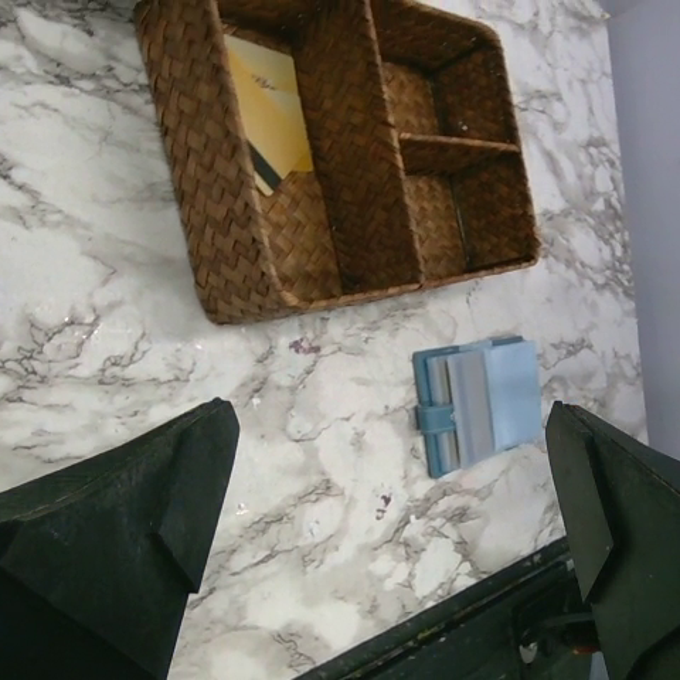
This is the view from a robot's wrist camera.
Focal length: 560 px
fingers to the woven tray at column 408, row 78 forward along the tool axis ... 39.7 cm
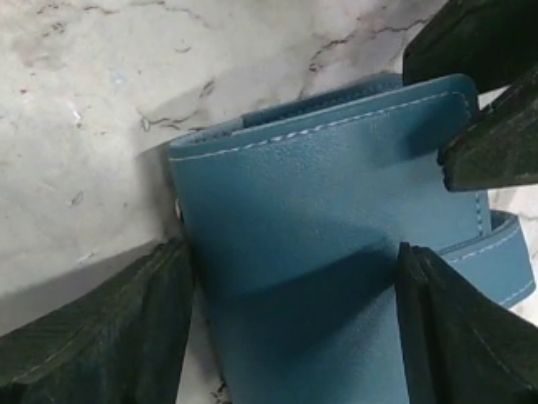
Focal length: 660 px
fingers to the teal-blue wallet forward along the tool axis ... 0.8 cm
